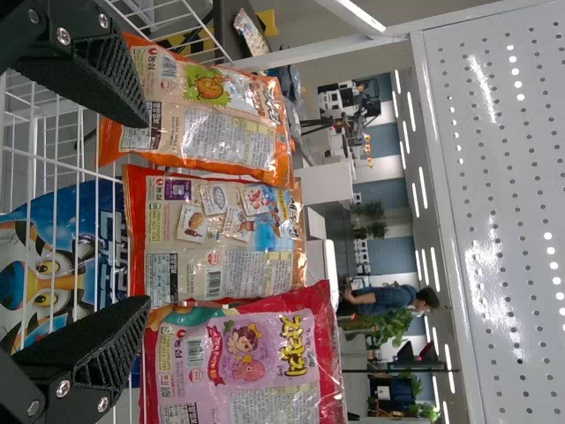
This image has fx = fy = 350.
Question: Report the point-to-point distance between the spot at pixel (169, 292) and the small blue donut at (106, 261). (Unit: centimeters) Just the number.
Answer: small blue donut not visible

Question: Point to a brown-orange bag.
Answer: (216, 233)

